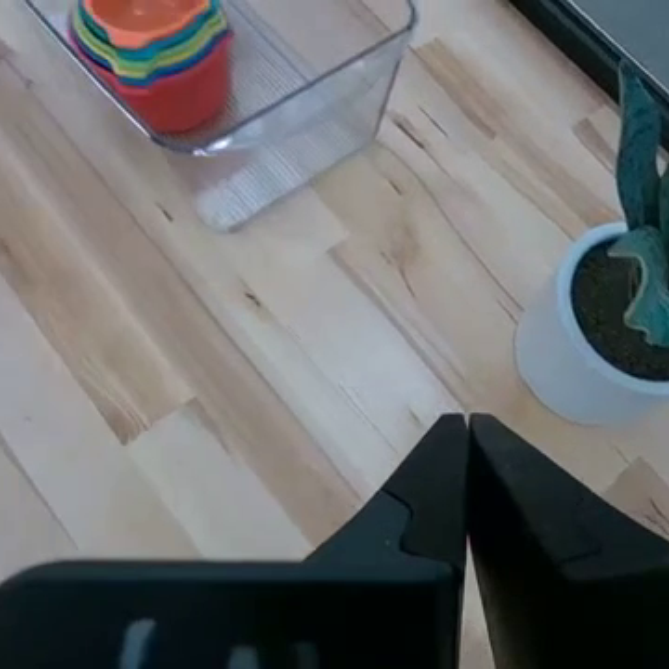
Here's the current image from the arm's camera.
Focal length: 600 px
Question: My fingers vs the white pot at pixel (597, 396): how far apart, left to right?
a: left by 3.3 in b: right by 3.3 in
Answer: b: right by 3.3 in

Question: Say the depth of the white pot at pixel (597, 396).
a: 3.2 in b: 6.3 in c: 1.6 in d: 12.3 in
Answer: d: 12.3 in

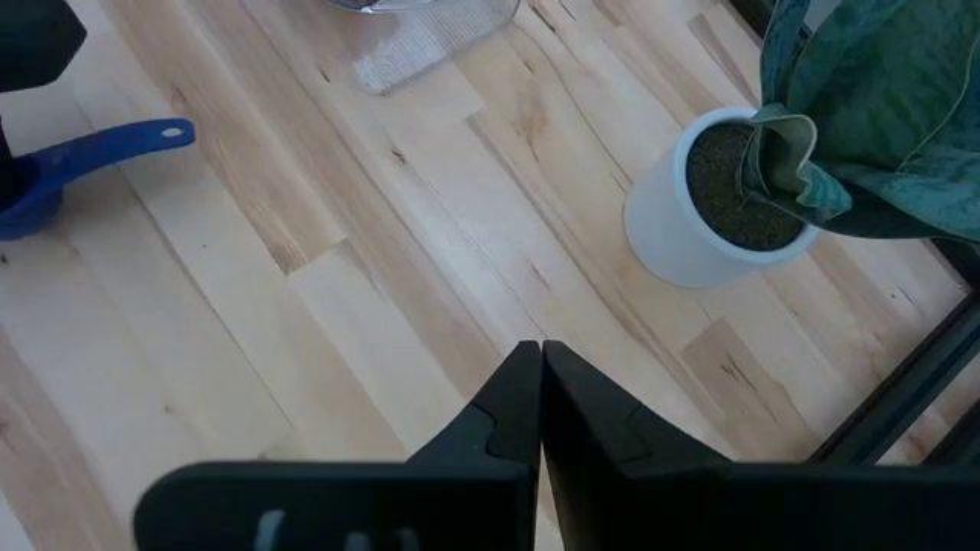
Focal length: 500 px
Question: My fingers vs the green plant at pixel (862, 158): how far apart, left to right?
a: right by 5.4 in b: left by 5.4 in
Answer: a: right by 5.4 in

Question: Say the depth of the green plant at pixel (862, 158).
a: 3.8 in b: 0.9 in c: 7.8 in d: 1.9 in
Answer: c: 7.8 in

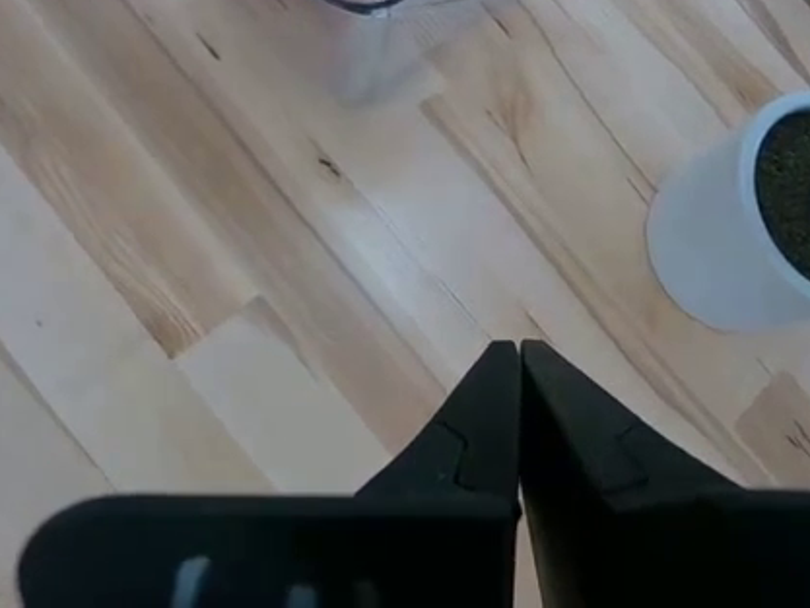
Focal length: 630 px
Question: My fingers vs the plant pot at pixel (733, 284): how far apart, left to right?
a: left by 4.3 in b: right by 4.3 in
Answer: b: right by 4.3 in

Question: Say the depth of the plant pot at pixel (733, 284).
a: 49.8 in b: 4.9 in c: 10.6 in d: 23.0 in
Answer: c: 10.6 in

